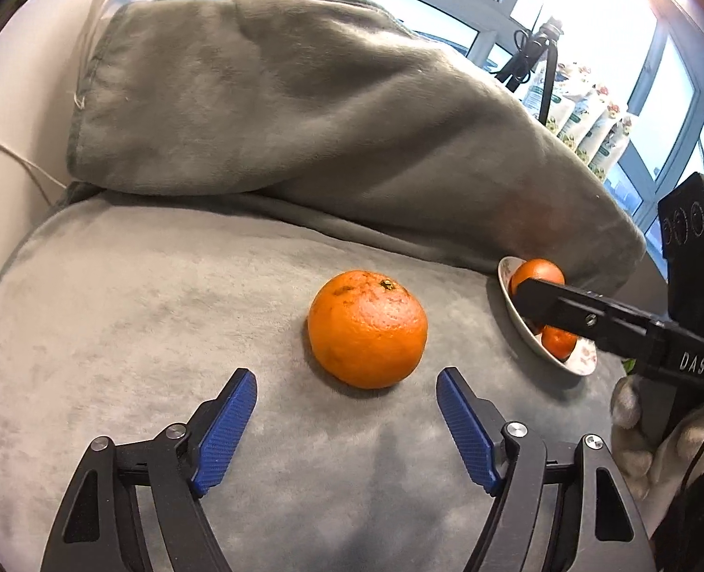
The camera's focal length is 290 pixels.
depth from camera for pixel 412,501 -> 12.6cm from the camera.
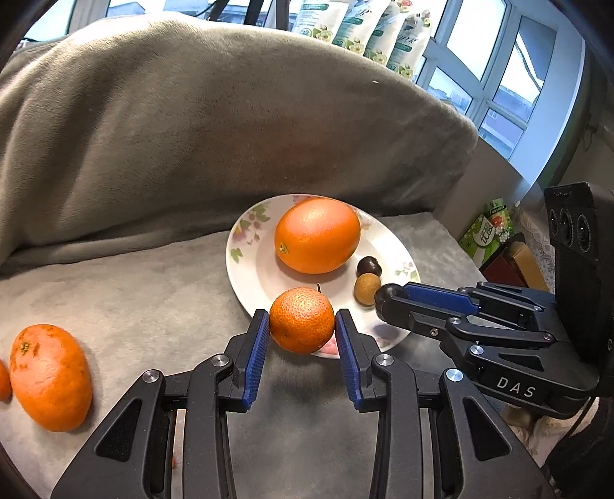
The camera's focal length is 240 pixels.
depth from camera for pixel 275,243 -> 19.3cm from the camera.
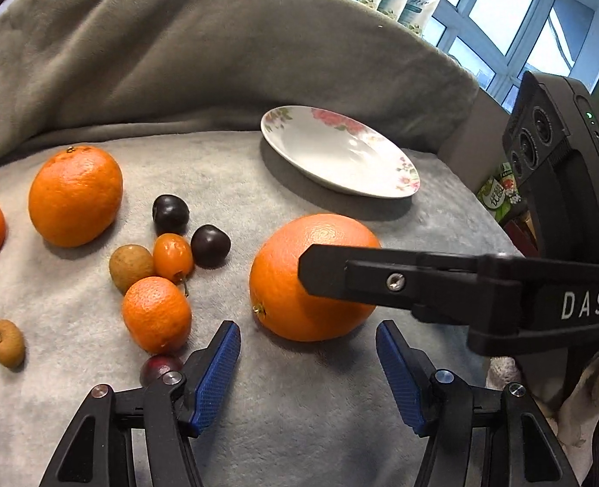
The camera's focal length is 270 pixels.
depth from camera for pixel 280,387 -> 11.7cm from the camera.
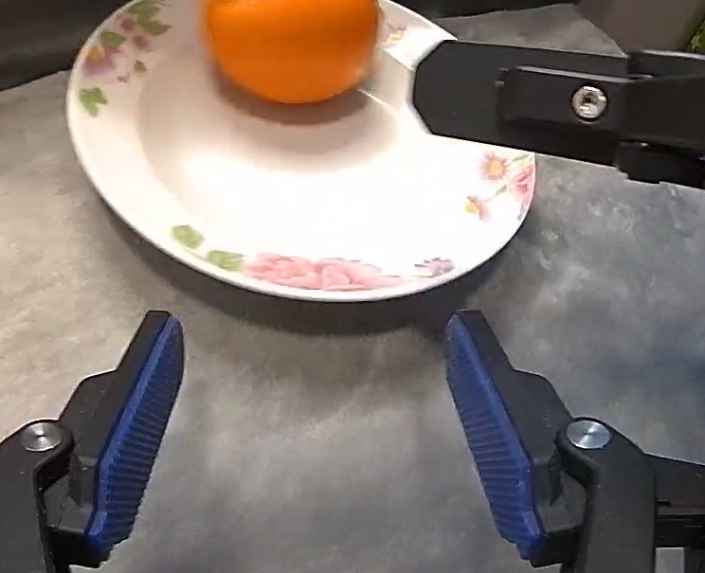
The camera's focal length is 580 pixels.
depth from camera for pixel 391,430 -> 17.9cm from the camera.
